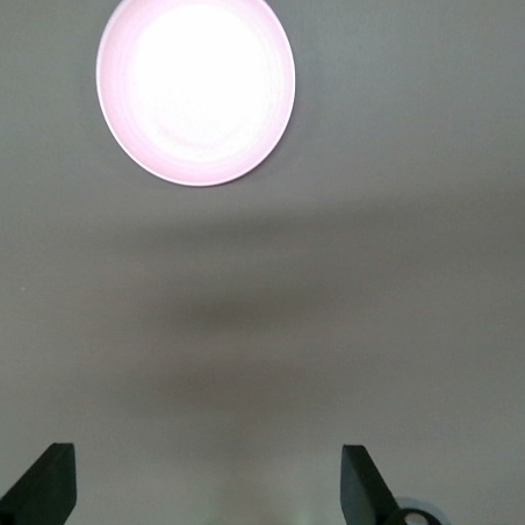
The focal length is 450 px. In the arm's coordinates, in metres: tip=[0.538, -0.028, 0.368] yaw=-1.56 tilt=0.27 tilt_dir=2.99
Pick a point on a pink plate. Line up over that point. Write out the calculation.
Pink plate: at (194, 76)
Spot straight below the gripper: (242, 226)
Gap right in the picture ~ -0.046 m
Gap up in the picture ~ 0.158 m
Picture right, in the arm's axes = (cos(yaw), sin(yaw)) = (cos(-1.56), sin(-1.56)) = (0.011, -1.000)
Picture up, in the arm's axes = (-sin(yaw), cos(yaw)) = (1.000, 0.011)
Move = gap right * picture right + gap up * picture up = -0.046 * (0.011, -1.000) + 0.158 * (1.000, 0.011) = (0.157, 0.048) m
Goal = tip + move = (0.538, -0.028) + (0.157, 0.048) = (0.695, 0.020) m
Length of the move = sqrt(0.157**2 + 0.048**2) = 0.164 m
Lined up already (within 0.02 m)? 0.164 >= 0.02, so no
